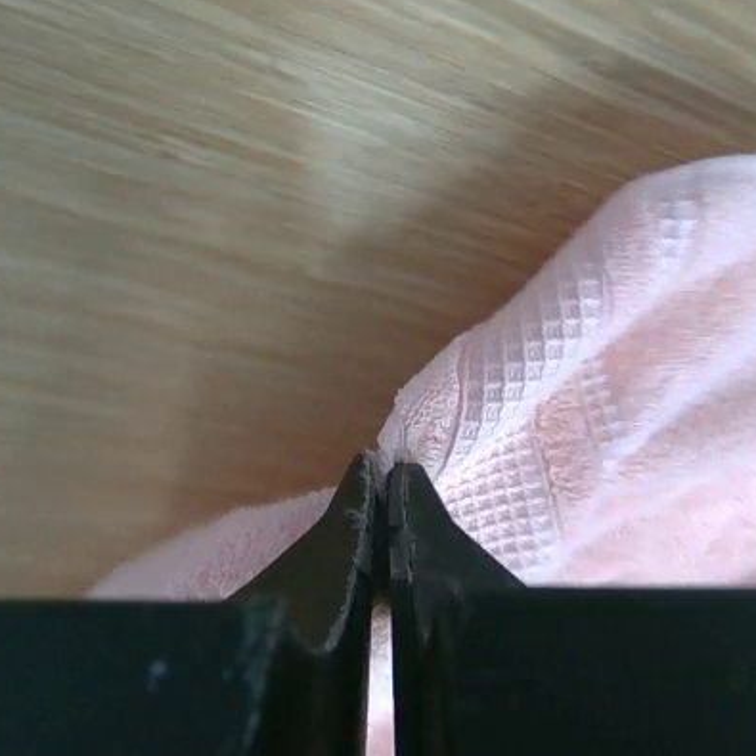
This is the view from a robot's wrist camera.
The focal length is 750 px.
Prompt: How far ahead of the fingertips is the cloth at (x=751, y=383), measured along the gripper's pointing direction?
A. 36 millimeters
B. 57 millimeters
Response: B. 57 millimeters

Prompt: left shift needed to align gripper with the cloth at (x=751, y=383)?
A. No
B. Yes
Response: A. No

